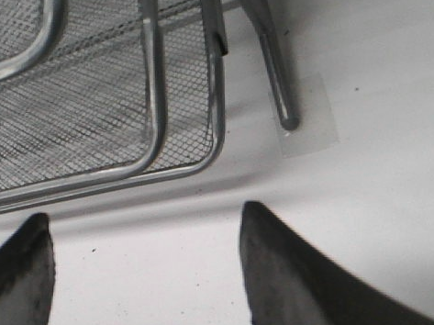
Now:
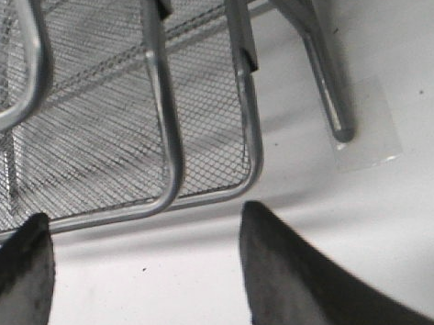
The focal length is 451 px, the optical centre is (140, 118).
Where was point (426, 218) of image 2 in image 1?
[357, 197]
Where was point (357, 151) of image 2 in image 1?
[300, 138]
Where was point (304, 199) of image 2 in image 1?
[251, 181]
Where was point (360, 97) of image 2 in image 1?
[305, 92]
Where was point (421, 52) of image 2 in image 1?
[359, 55]
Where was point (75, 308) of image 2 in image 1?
hidden
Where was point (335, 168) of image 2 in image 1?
[280, 153]
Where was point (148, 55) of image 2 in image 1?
[144, 21]
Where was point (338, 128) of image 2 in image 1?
[285, 118]
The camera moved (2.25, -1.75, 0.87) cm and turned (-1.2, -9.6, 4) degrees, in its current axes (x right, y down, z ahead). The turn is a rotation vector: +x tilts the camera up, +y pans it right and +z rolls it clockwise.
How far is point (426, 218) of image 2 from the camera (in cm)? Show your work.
Match in image 1: (357, 197)
Lens distortion: small
Corrected for the turn = (357, 197) rotated by (1.2, 9.6, -4) degrees = (464, 175)
Parallax in y = 175 - 218 = -43 px
Pixels from centre = 175 - 118 = 57 px
Depth = (focal length * move down - pixels from centre * move ahead) / parallax = (451 * (-1.75) - 57 * 0.87) / (-43) = (-789.25 - 49.59) / (-43) = -838.84 / (-43) = 19.5 cm
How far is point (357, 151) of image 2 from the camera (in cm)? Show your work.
Match in image 1: (300, 138)
Lens distortion: small
Corrected for the turn = (300, 138) rotated by (1.2, 9.6, -4) degrees = (392, 115)
Parallax in y = 115 - 151 = -36 px
Pixels from centre = 115 - 118 = -3 px
Depth = (focal length * move down - pixels from centre * move ahead) / parallax = (451 * (-1.75) - (-3) * 0.87) / (-36) = (-789.25 - (-2.61)) / (-36) = -786.64 / (-36) = 21.9 cm
